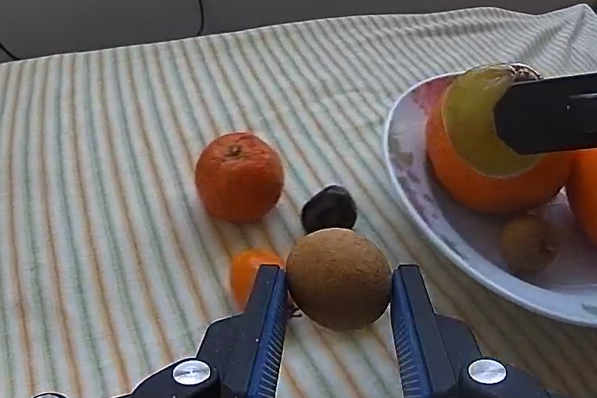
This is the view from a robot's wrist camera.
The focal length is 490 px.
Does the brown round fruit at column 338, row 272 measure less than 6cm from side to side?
yep

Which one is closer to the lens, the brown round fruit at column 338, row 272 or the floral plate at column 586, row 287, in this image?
In this photo, of the brown round fruit at column 338, row 272 and the floral plate at column 586, row 287, the one closer to the camera is the brown round fruit.

